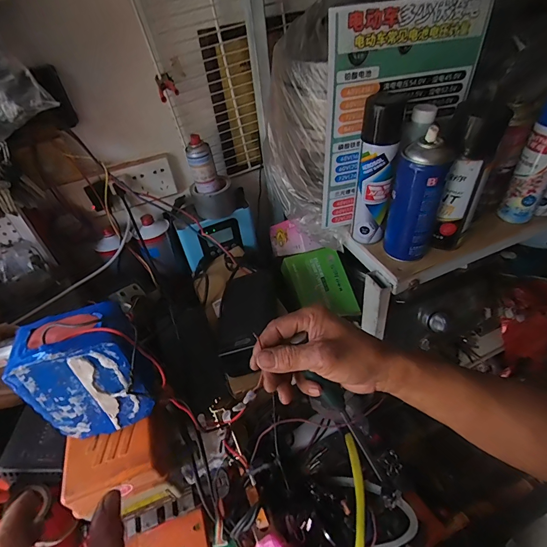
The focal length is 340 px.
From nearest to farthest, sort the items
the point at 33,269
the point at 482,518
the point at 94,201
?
the point at 33,269, the point at 94,201, the point at 482,518

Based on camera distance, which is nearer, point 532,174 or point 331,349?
point 331,349

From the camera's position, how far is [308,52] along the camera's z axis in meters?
0.472

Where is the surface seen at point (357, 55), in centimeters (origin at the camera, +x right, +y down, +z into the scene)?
(10.1, -26.4, 41.6)

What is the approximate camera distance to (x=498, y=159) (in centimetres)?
53.3

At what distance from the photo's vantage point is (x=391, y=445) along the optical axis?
1.192m

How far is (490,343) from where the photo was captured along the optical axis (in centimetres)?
85.5

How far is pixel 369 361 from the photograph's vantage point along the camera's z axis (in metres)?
0.332

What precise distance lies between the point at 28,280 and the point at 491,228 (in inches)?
32.43

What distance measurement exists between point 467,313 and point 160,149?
77.2cm

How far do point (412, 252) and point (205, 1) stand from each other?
1.917 ft

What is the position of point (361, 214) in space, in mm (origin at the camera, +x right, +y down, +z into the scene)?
(134, -91, 525)

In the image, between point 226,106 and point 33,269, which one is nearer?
point 33,269

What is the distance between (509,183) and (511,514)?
1.125m

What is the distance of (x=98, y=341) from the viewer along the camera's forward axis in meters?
0.351

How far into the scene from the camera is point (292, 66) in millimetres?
487

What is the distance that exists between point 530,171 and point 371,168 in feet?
0.825

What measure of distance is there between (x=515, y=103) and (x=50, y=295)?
0.866 m

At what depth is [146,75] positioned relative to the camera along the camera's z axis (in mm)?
640

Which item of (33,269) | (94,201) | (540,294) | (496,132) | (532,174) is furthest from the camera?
(540,294)

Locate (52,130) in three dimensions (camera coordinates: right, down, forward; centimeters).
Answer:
(-40.7, -26.2, 63.2)

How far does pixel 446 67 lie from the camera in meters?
0.456

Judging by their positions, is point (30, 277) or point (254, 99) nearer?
point (30, 277)
